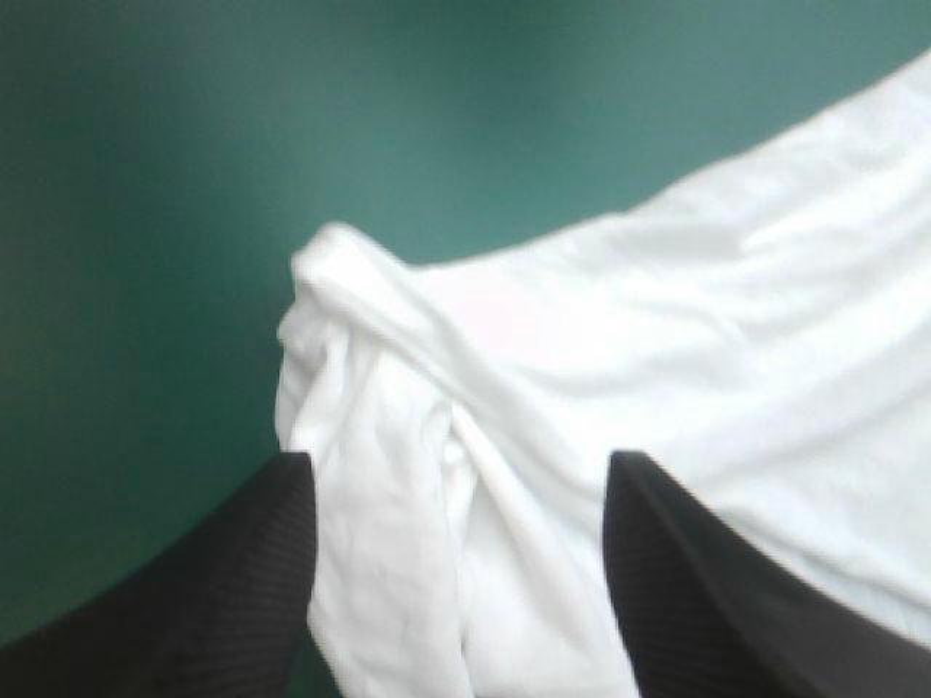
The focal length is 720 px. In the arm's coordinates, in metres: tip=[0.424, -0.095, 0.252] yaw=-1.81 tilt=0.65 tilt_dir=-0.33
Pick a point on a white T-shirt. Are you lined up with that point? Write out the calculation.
White T-shirt: at (438, 378)
Going straight down, the gripper lands at: (438, 513)
Error right in the picture ≈ 0.001 m
Error up in the picture ≈ 0.049 m
Picture right, in the arm's axes = (cos(yaw), sin(yaw)) = (cos(-1.81), sin(-1.81)) = (-0.237, -0.972)
Picture up, in the arm's axes = (-sin(yaw), cos(yaw)) = (0.972, -0.237)
Move = error right · picture right + error up · picture up = 0.001 · (-0.237, -0.972) + 0.049 · (0.972, -0.237) = (0.047, -0.013) m
Target = tip + move = (0.424, -0.095) + (0.047, -0.013) = (0.471, -0.108) m
Distance to move = √(0.047² + (-0.013)²) = 0.049 m
Lined up (within 0.02 m)? 0.049 ≥ 0.02, so no
